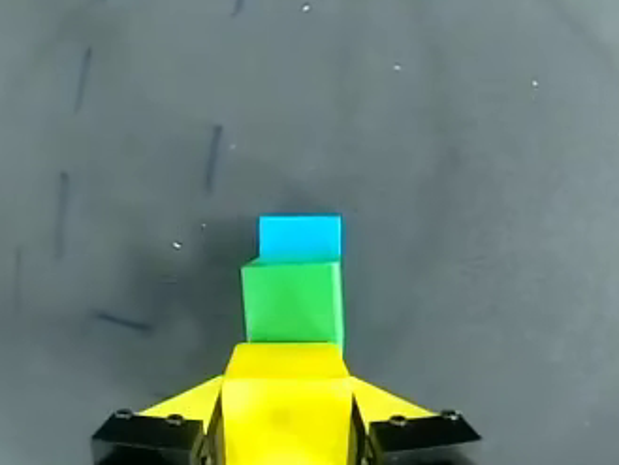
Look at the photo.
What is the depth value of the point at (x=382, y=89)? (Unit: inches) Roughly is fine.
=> Looks like 7 in.
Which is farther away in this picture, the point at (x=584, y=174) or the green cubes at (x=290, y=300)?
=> Looks like the point at (x=584, y=174).
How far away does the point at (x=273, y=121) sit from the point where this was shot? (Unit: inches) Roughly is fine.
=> I'd say 7 in.
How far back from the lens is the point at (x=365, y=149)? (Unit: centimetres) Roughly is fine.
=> Roughly 17 cm from the viewpoint.
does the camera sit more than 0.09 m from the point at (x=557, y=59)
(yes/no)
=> Yes
